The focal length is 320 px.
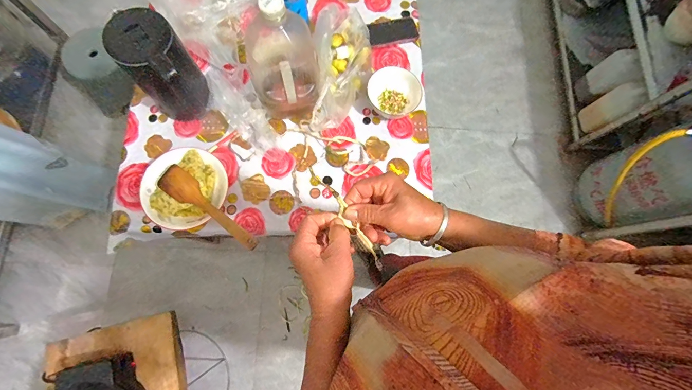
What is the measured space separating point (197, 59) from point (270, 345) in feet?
3.28

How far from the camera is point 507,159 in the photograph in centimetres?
137.2

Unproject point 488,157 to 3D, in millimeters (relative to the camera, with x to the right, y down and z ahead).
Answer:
(616, -162, 1379)

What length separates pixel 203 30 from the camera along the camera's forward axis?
0.87 meters

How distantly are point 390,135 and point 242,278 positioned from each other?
2.657ft

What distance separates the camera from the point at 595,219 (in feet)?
4.07

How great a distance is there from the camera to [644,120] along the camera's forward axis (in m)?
1.05

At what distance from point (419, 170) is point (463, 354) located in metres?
0.62

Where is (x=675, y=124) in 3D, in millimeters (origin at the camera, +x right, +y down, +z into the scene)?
(1052, -226, 1017)

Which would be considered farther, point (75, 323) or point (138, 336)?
point (75, 323)

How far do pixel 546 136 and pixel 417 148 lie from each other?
0.89m

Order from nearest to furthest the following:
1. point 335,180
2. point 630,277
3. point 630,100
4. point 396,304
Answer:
point 630,277 → point 396,304 → point 335,180 → point 630,100

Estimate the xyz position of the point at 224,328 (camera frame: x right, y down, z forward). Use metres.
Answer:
(-0.458, 0.503, 1.203)

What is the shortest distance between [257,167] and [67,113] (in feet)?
3.85

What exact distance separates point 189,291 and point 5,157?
689mm

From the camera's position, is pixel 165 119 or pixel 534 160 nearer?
pixel 165 119

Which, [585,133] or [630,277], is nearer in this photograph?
[630,277]

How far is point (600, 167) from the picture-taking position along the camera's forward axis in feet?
3.88

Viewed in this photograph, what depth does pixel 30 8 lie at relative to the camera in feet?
3.80

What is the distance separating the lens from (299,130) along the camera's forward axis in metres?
0.84

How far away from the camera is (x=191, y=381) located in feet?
3.73

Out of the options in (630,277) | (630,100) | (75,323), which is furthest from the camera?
(75,323)

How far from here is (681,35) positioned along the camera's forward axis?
1.02 metres
